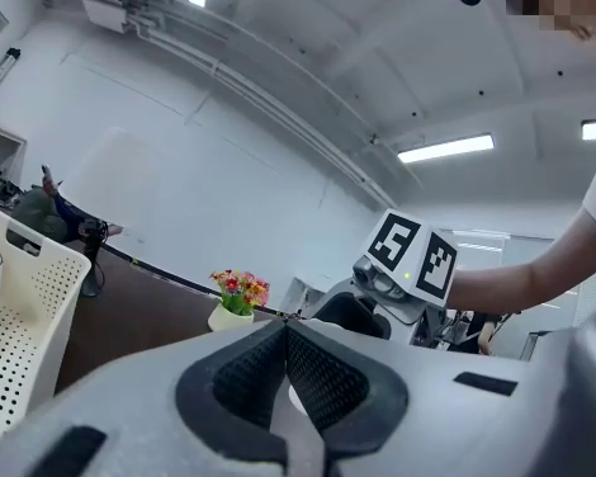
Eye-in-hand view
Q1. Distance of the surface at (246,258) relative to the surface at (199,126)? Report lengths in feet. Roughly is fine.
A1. 7

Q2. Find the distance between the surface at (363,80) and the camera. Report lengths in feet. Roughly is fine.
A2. 7

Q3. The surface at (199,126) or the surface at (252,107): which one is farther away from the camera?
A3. surface at (252,107)

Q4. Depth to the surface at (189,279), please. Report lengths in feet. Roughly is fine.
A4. 8

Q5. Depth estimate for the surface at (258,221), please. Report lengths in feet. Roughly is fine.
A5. 9

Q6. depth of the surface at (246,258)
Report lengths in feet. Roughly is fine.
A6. 9

